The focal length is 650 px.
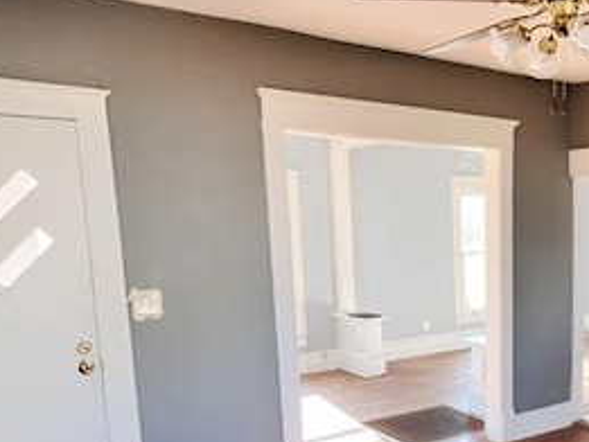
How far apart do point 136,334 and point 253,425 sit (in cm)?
79

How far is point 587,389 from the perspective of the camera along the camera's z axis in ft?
18.1

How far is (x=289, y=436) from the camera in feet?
12.1

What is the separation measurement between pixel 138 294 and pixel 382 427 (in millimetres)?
2413

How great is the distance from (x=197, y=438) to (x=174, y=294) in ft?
2.52

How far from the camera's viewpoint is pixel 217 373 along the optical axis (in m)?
3.56

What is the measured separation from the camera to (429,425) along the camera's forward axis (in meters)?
4.88

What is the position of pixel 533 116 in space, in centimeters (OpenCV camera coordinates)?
(170, -75, 457)

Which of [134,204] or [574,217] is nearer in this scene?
[134,204]

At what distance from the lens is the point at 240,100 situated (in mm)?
3641

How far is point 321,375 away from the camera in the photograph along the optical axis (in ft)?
22.6

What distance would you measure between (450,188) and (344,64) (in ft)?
14.5

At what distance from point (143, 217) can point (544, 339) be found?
2.89m

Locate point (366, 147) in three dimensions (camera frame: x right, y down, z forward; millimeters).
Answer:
(837, -782, 7450)

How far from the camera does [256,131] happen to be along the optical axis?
367 cm

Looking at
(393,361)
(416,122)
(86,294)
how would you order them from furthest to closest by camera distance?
(393,361) → (416,122) → (86,294)

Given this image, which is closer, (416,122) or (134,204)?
(134,204)

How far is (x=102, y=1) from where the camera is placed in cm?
341

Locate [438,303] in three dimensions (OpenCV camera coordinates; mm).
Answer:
(1772, 1008, 7842)

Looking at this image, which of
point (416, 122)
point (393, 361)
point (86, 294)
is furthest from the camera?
point (393, 361)

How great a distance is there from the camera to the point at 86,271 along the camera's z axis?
3.33m

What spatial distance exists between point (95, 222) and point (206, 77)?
0.89 meters

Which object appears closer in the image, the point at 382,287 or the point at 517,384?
the point at 517,384
